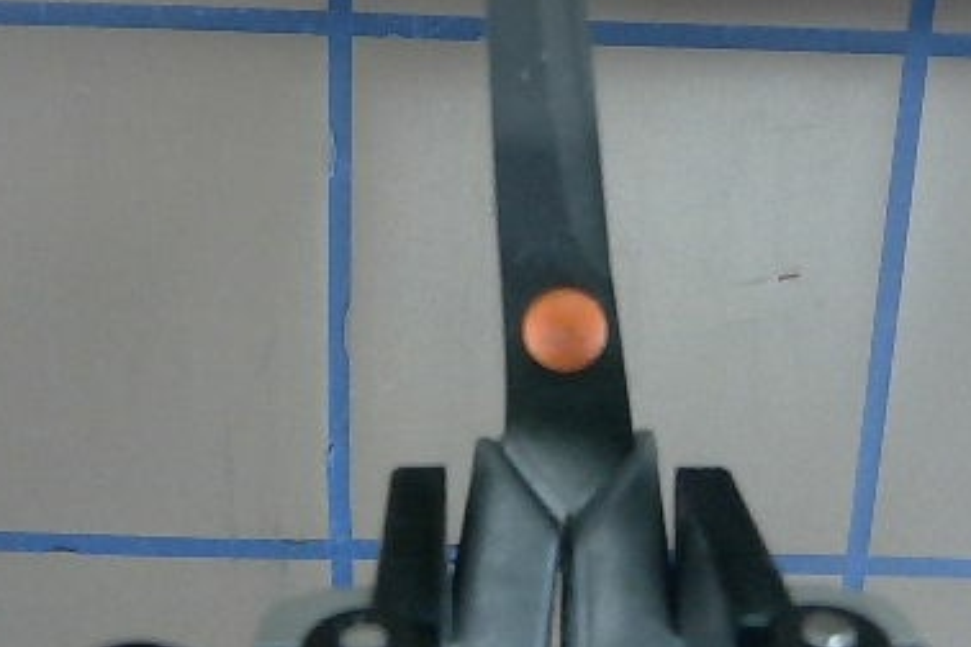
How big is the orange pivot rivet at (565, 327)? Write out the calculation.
Real span ≈ 1.1 cm
Endpoints: (565, 288), (565, 373)
Span in the image = 373 - 288 = 85 px
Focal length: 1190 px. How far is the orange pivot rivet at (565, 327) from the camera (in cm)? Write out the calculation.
Distance = focal length · real span / span in the image = 1190 · 1.1 / 85 = 15.4 cm
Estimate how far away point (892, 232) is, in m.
0.507
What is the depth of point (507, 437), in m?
0.150
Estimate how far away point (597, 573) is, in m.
0.145
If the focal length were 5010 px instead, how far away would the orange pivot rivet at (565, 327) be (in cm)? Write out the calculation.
Distance = focal length · real span / span in the image = 5010 · 1.1 / 85 = 64.8 cm
